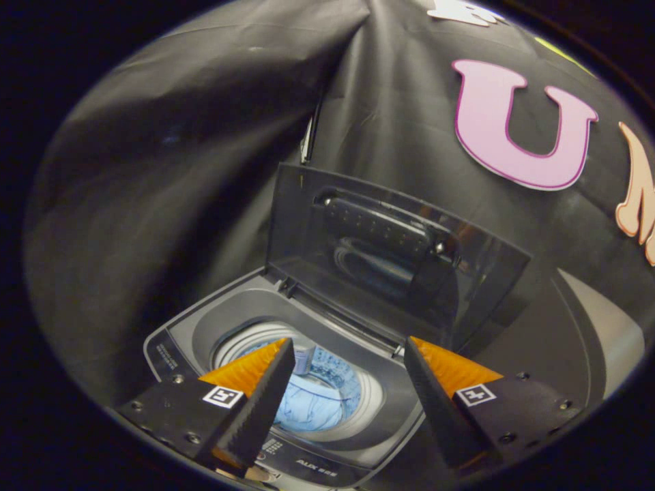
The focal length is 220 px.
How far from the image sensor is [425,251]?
8.52 inches

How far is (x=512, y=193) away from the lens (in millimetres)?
299

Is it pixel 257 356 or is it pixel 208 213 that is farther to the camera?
pixel 208 213

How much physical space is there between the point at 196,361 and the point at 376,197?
337 mm

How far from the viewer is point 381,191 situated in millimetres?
238

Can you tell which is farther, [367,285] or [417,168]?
[417,168]

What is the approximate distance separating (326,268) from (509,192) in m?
0.369

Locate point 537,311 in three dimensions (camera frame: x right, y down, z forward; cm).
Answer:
(44.8, 16.2, 29.9)

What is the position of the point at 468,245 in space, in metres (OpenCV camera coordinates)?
(0.147, -0.001, 0.202)

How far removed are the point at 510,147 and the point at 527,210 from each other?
140 mm

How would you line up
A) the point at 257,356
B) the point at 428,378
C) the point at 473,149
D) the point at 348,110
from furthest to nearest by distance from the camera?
the point at 348,110 → the point at 473,149 → the point at 257,356 → the point at 428,378

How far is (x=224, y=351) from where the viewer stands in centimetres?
31.0

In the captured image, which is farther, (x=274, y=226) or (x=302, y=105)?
(x=302, y=105)

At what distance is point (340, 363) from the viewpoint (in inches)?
12.70

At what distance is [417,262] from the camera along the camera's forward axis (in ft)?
0.758

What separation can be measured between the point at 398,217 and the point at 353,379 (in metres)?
0.292

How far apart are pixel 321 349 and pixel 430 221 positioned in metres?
0.295

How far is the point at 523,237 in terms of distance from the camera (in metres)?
0.304

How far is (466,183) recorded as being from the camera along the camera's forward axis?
35.5 centimetres

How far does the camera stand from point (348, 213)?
252mm

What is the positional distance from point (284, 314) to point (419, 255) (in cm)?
25.9

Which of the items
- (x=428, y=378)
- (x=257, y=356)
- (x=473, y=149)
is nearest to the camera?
(x=428, y=378)

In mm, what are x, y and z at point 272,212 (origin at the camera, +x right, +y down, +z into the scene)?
(-86, -59, 339)
